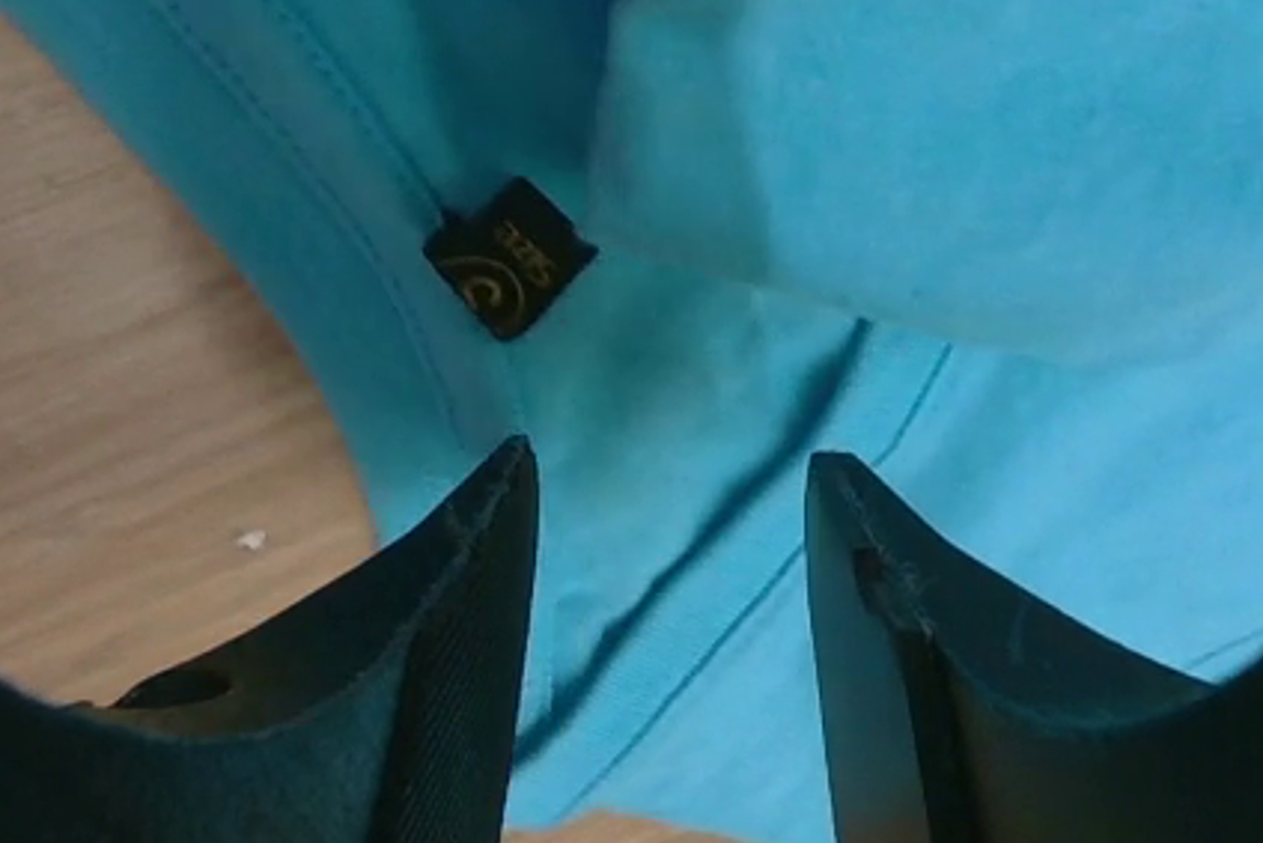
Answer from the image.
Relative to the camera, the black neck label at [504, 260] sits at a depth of 13 cm.
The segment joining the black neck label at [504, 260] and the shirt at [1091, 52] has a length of 7 cm.
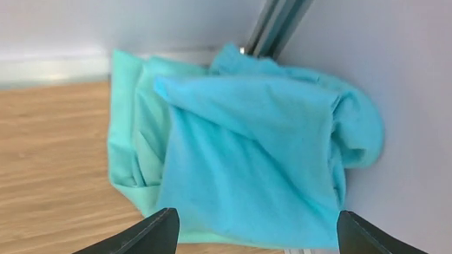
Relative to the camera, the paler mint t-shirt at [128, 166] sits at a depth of 32 cm.
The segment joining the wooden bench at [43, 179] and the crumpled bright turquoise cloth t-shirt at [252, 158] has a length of 20 cm.
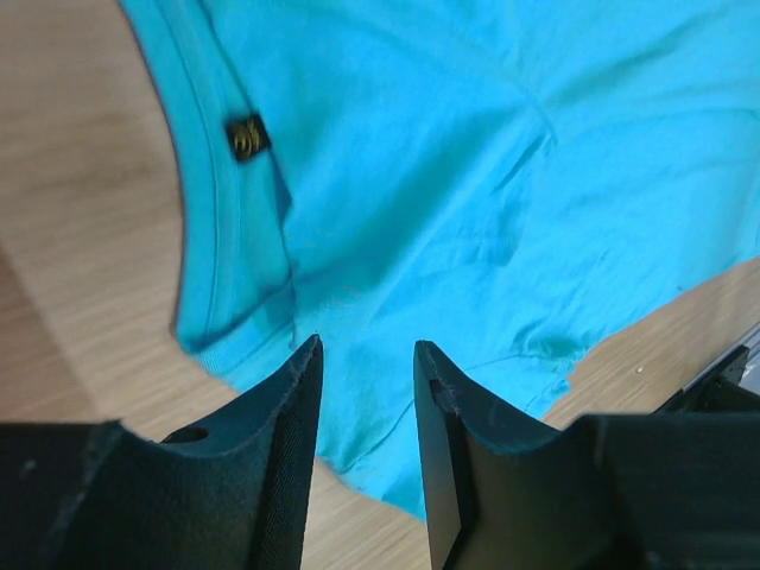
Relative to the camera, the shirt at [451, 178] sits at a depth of 25 cm.
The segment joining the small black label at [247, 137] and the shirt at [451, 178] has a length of 11 cm.
